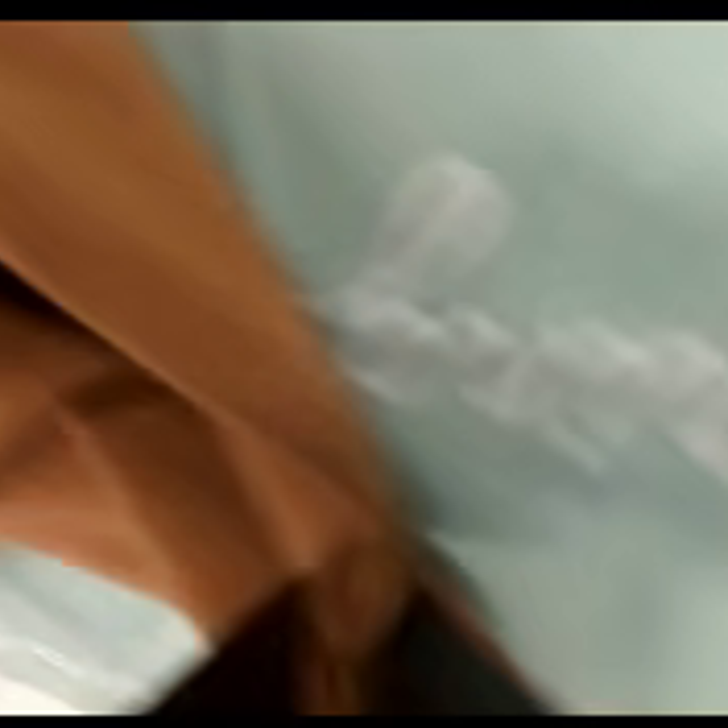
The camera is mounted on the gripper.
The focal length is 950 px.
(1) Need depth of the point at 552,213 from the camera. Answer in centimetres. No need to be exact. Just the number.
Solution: 14
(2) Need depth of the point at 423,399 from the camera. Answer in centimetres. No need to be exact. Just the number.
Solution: 17
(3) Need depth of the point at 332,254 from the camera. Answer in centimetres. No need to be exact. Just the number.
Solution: 16
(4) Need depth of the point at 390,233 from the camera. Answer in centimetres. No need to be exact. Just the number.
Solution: 15
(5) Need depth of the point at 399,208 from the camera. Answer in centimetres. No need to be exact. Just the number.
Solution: 15
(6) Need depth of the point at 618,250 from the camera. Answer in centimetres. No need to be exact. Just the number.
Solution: 14
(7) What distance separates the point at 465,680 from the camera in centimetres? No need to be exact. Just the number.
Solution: 14
